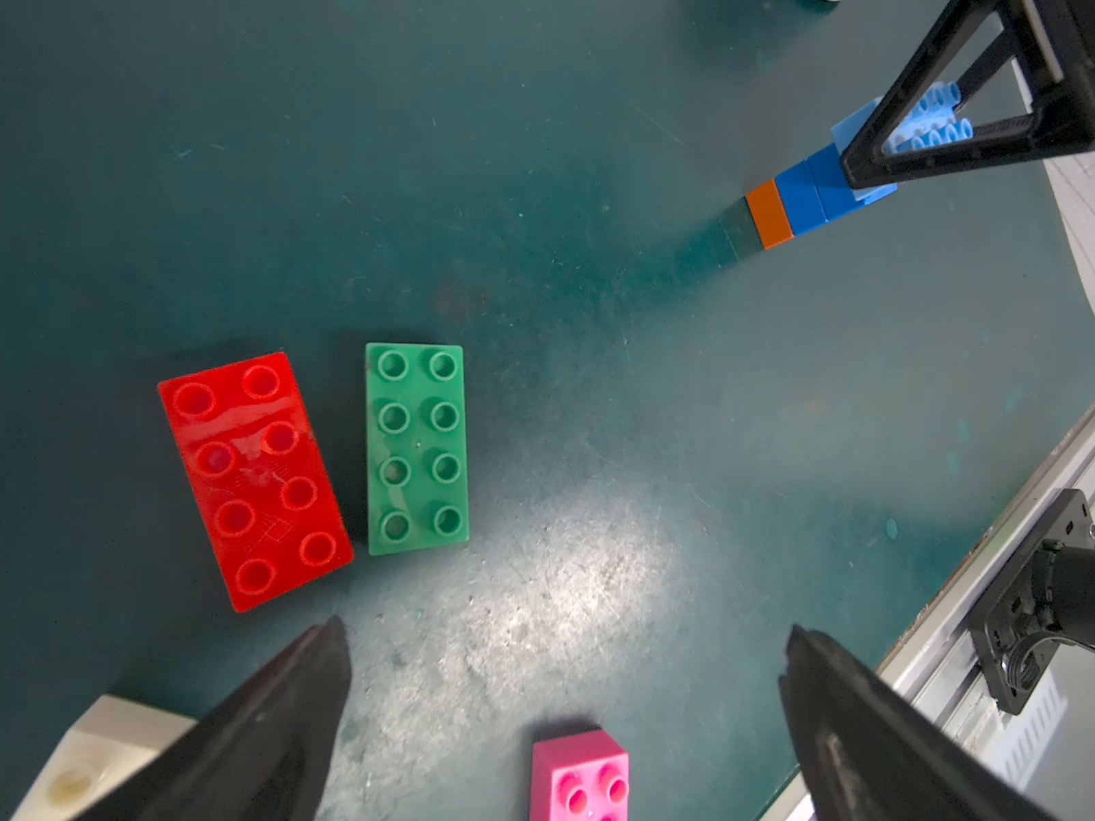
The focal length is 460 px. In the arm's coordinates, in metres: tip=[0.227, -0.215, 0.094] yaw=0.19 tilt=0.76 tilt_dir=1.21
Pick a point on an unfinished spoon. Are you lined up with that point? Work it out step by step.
Unfinished spoon: pixel (798, 194)
Where the gripper would land if lowered straight down: (467, 580)
Gap right in the picture ≈ 0.154 m
Gap up in the picture ≈ 0.168 m
Picture right, in the arm's axes = (cos(yaw), sin(yaw)) = (cos(0.19), sin(0.19)) = (0.982, 0.189)
Picture up, in the arm's axes = (-sin(yaw), cos(yaw)) = (-0.189, 0.982)
Move = gap right × picture right + gap up × picture up = 0.154 × (0.982, 0.189) + 0.168 × (-0.189, 0.982) = (0.119, 0.194) m
Target = tip + move = (0.227, -0.215) + (0.119, 0.194) = (0.346, -0.021) m
Distance to move = √(0.119² + 0.194²) = 0.228 m
Lined up (within 0.02 m)? 0.228 ≥ 0.02, so no
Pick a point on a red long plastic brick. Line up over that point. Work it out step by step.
Red long plastic brick: pixel (254, 480)
Where the gripper would land if lowered straight down: (467, 580)
Gap right in the picture ≈ -0.067 m
Gap up in the picture ≈ 0.034 m
Picture right, in the arm's axes = (cos(yaw), sin(yaw)) = (cos(0.19), sin(0.19)) = (0.982, 0.189)
Picture up, in the arm's axes = (-sin(yaw), cos(yaw)) = (-0.189, 0.982)
Move = gap right × picture right + gap up × picture up = -0.067 × (0.982, 0.189) + 0.034 × (-0.189, 0.982) = (-0.072, 0.021) m
Target = tip + move = (0.227, -0.215) + (-0.072, 0.021) = (0.155, -0.194) m
Distance to move = √((-0.072)² + 0.021²) = 0.075 m
Lined up already (within 0.02 m)? 0.075 ≥ 0.02, so no
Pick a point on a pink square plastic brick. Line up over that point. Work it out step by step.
Pink square plastic brick: pixel (577, 779)
Where the gripper would land if lowered straight down: (467, 580)
Gap right in the picture ≈ 0.035 m
Gap up in the picture ≈ -0.062 m
Picture right, in the arm's axes = (cos(yaw), sin(yaw)) = (cos(0.19), sin(0.19)) = (0.982, 0.189)
Picture up, in the arm's axes = (-sin(yaw), cos(yaw)) = (-0.189, 0.982)
Move = gap right × picture right + gap up × picture up = 0.035 × (0.982, 0.189) + (-0.062) × (-0.189, 0.982) = (0.046, -0.054) m
Target = tip + move = (0.227, -0.215) + (0.046, -0.054) = (0.273, -0.269) m
Distance to move = √(0.046² + (-0.054)²) = 0.071 m
Lined up already (within 0.02 m)? 0.071 ≥ 0.02, so no
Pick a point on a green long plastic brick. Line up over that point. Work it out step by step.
Green long plastic brick: pixel (416, 449)
Where the gripper would land if lowered straight down: (467, 580)
Gap right in the picture ≈ -0.023 m
Gap up in the picture ≈ 0.043 m
Picture right, in the arm's axes = (cos(yaw), sin(yaw)) = (cos(0.19), sin(0.19)) = (0.982, 0.189)
Picture up, in the arm's axes = (-sin(yaw), cos(yaw)) = (-0.189, 0.982)
Move = gap right × picture right + gap up × picture up = -0.023 × (0.982, 0.189) + 0.043 × (-0.189, 0.982) = (-0.031, 0.038) m
Target = tip + move = (0.227, -0.215) + (-0.031, 0.038) = (0.196, -0.177) m
Distance to move = √((-0.031)² + 0.038²) = 0.049 m
Lined up already (within 0.02 m)? 0.049 ≥ 0.02, so no
